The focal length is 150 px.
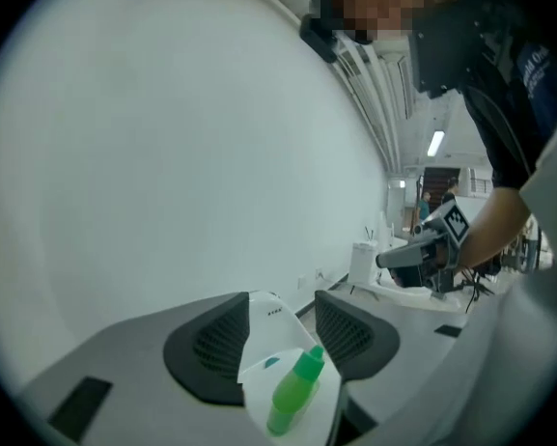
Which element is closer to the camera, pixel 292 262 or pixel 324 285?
pixel 292 262

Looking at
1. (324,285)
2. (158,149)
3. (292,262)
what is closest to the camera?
(158,149)

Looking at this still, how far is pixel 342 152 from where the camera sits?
187.8 centimetres

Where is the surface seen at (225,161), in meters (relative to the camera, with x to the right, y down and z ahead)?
(-0.311, -0.357, 0.785)

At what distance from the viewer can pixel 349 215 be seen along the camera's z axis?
2.07 m

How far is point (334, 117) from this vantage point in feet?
5.75

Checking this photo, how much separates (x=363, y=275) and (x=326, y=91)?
8.123ft

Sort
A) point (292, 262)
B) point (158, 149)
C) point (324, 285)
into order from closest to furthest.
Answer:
point (158, 149) → point (292, 262) → point (324, 285)

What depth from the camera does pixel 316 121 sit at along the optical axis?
56.29 inches

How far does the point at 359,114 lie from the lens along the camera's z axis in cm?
267.1

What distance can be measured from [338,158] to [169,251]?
2043 mm

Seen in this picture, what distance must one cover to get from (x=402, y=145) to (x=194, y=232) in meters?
6.66

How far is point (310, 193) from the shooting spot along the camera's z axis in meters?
1.35

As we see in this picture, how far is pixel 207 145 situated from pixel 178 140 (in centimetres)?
15.7

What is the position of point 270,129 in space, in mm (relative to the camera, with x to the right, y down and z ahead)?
(-61, -713, 999)

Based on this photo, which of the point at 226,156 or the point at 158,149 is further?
the point at 226,156

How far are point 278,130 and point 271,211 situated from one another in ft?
2.19

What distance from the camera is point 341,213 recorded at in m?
1.85

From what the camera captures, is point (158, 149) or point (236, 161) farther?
point (236, 161)

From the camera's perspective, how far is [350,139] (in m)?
2.14

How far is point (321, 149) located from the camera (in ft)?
4.94

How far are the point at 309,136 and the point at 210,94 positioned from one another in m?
1.01

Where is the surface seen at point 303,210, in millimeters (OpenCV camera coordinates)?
(223, -107, 1277)
